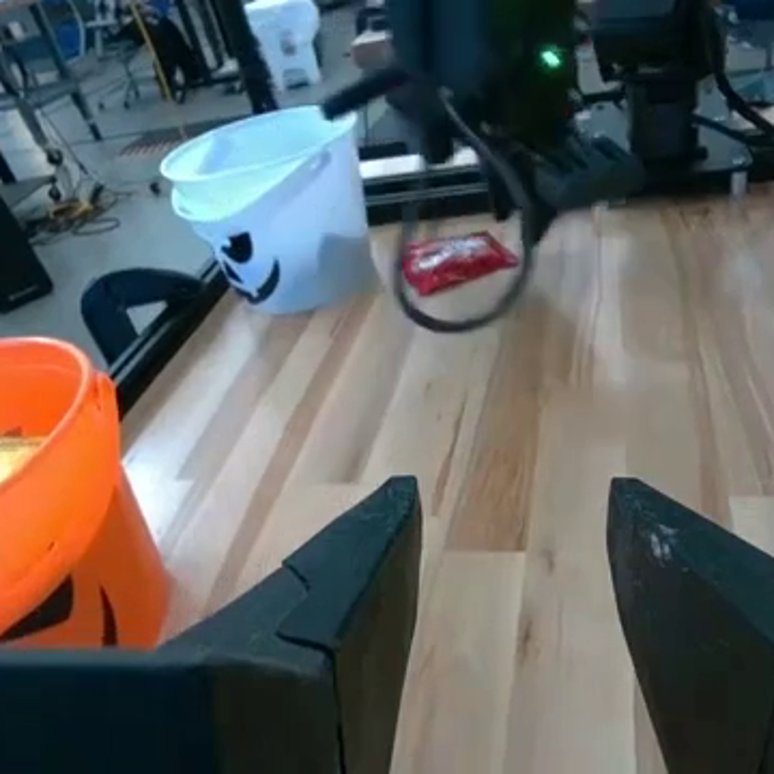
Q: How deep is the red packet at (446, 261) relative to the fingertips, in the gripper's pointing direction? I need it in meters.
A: 0.435 meters
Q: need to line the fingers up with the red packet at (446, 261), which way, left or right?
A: Left
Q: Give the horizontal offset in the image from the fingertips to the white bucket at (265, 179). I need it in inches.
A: Left 5.4 inches
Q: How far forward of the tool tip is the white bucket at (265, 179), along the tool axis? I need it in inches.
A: 14.9 inches
